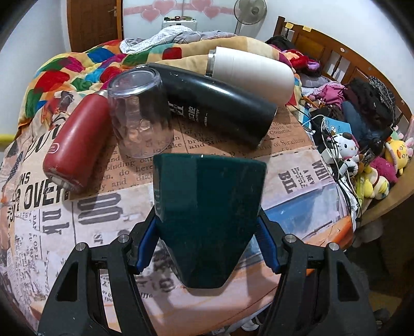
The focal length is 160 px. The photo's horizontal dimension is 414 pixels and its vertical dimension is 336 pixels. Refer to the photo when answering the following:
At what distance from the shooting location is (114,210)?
0.446 ft

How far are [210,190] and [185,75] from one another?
0.503 feet

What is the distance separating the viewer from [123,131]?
141 mm

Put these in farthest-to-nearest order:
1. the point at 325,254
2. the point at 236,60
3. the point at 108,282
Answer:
the point at 236,60
the point at 108,282
the point at 325,254

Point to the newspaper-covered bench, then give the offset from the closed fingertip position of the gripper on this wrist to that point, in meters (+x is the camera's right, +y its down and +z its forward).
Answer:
[103,214], offset (-0.105, 0.014, 0.001)

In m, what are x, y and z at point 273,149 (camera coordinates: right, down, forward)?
(0.089, -0.024, 0.200)

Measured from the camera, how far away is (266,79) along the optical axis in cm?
19.2

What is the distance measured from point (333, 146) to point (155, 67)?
0.591 m

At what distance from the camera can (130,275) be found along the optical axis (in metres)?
0.053

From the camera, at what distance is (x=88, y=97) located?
5.35 inches

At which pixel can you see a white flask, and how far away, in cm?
(250, 72), 18.8 cm

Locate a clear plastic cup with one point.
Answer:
[139, 113]

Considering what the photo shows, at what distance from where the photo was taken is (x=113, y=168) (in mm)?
159

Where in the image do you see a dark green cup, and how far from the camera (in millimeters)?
(207, 214), 77 millimeters

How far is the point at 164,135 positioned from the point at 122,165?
0.197 feet

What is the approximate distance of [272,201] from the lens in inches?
6.34

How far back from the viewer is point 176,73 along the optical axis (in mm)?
168

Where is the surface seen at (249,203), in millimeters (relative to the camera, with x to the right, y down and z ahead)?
(22, 20, 80)

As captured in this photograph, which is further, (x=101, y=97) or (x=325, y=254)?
(x=101, y=97)

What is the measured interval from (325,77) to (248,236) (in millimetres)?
1328

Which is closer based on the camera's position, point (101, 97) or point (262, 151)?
point (101, 97)
